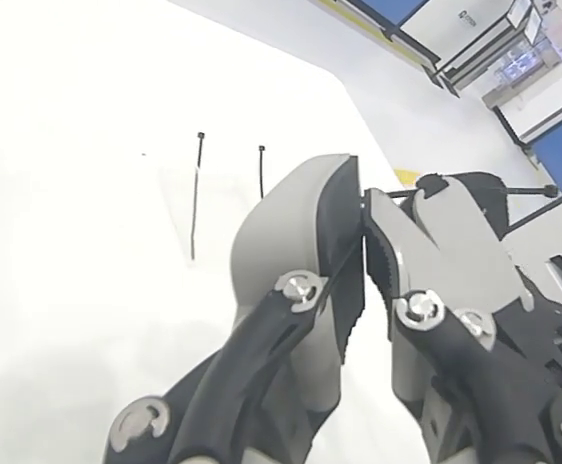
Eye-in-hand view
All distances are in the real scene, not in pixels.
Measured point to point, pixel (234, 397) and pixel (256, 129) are 0.43 metres apart.
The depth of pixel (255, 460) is 0.07 metres.
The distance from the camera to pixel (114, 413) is 0.28 metres.
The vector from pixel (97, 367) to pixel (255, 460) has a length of 0.23 metres.
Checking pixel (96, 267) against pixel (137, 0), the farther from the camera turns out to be pixel (137, 0).
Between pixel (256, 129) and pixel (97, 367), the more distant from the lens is pixel (256, 129).
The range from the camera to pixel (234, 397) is 0.08 metres.
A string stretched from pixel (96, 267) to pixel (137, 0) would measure 0.28 metres.
